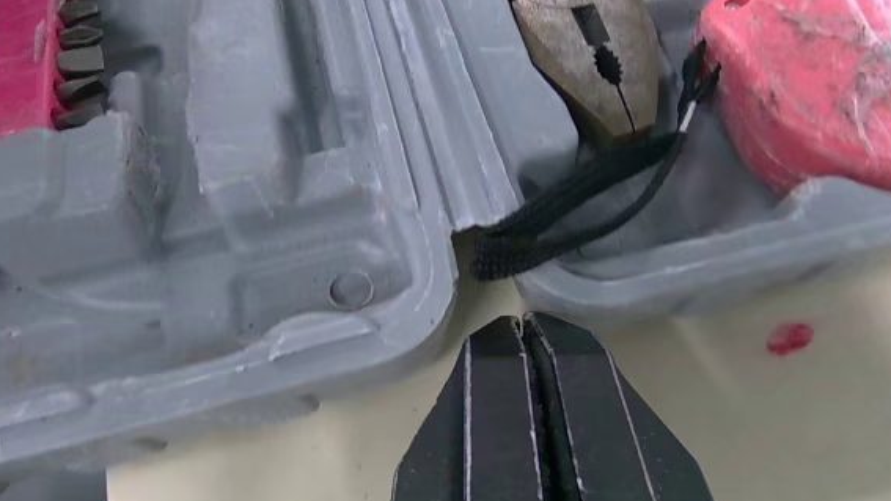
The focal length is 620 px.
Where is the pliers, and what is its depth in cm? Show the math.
Pixel: (582, 16)
Opposite edges: (525, 40), (644, 5)
Apparent size = sqrt((644 - 525)**2 + (40 - 5)**2) = 124 px
True size ~ 2.6 cm
Depth = focal length * true size / apparent size = 620 * 2.6 / 124 = 13.0 cm
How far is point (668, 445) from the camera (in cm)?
6.7
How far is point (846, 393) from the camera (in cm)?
11.1
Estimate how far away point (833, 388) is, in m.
0.111
